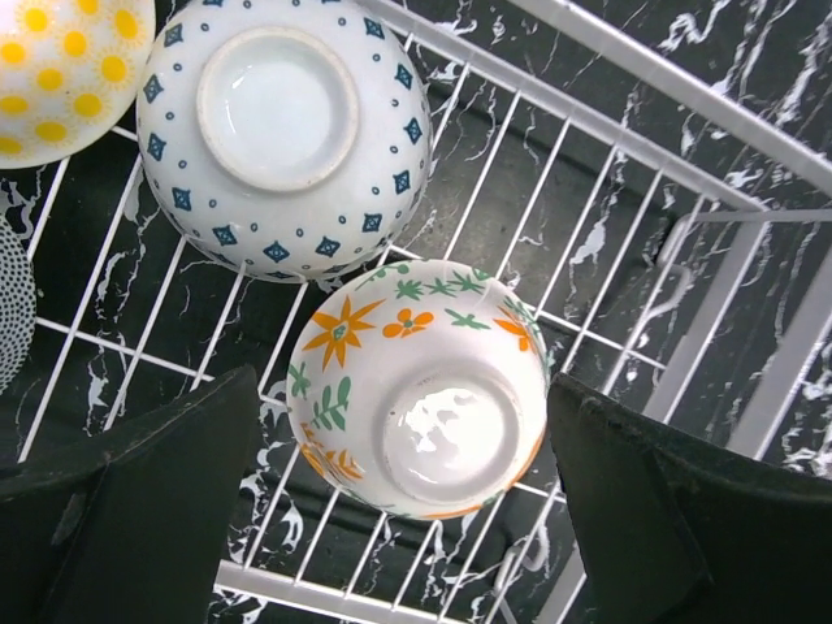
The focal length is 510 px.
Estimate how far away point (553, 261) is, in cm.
28.6
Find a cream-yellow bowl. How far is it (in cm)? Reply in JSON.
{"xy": [73, 55], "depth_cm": 16.7}
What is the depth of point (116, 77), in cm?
18.5
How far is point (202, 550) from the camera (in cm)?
10.9
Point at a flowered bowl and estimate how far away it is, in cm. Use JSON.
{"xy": [420, 373], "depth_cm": 18.1}
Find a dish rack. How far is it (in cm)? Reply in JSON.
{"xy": [796, 358], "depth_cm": 19.7}
